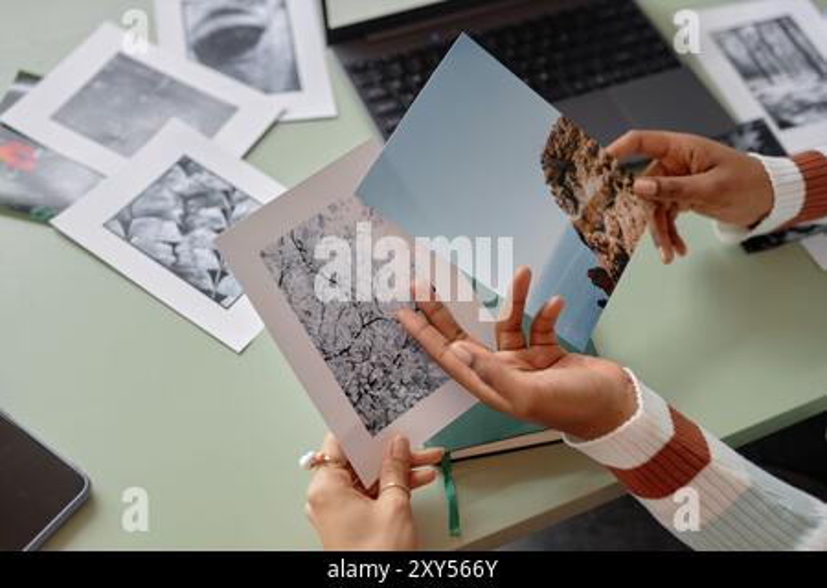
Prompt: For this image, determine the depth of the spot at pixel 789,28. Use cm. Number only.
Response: 116.2

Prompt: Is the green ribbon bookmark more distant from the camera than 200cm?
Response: no

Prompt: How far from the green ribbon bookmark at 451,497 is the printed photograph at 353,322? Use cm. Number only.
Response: 13.3

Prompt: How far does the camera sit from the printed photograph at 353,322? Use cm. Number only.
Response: 92.8

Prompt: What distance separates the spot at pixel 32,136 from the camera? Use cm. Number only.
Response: 106.9

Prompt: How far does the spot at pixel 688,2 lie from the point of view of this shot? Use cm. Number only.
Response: 118.5

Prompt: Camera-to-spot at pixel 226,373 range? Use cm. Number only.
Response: 97.4

